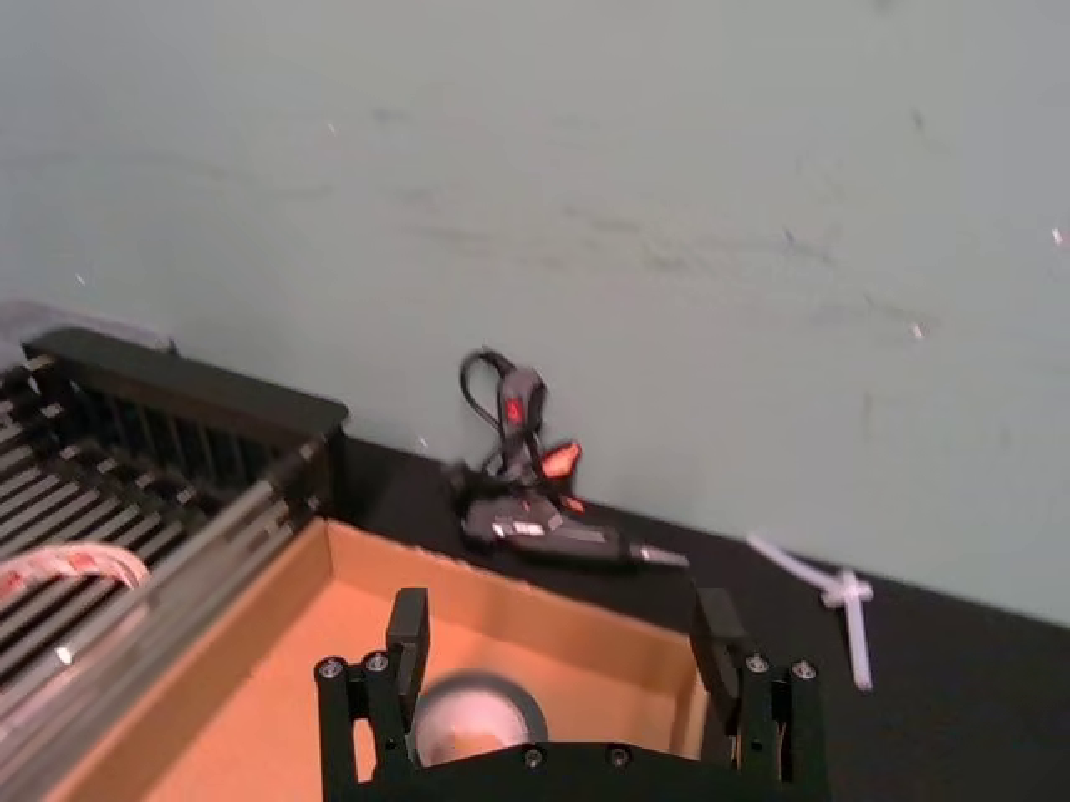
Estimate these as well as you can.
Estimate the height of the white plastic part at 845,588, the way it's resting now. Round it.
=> Its top is 2 centimetres up.
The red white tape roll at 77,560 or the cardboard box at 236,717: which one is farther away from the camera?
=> The red white tape roll.
